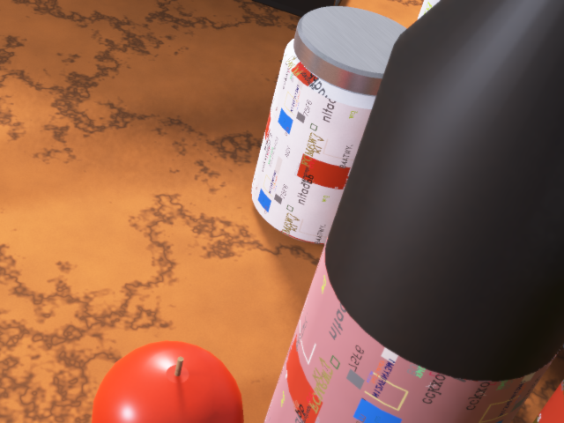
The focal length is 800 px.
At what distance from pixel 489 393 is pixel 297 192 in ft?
0.812

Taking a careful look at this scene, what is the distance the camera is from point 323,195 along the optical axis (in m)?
0.480

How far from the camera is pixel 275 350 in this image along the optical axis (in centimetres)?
44.2

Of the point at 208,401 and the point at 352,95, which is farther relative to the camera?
the point at 352,95

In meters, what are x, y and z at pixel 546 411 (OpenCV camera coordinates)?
(0.086, 0.065, 0.260)

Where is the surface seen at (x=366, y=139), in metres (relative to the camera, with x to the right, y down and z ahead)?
(0.025, -0.022, 0.243)

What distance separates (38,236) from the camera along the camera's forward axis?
0.468 m

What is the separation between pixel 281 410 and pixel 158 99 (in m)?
0.338

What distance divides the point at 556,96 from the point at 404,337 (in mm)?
88

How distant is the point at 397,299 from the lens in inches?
9.41

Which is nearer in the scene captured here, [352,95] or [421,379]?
[421,379]

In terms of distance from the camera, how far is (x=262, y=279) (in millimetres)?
481

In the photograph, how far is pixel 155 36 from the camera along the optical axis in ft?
2.180

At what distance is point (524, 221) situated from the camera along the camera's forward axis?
0.677 ft

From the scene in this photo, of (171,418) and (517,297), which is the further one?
(171,418)

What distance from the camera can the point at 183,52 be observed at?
655 mm

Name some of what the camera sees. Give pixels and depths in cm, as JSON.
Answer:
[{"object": "jar", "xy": [320, 117], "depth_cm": 44.9}]

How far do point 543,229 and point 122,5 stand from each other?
0.555m
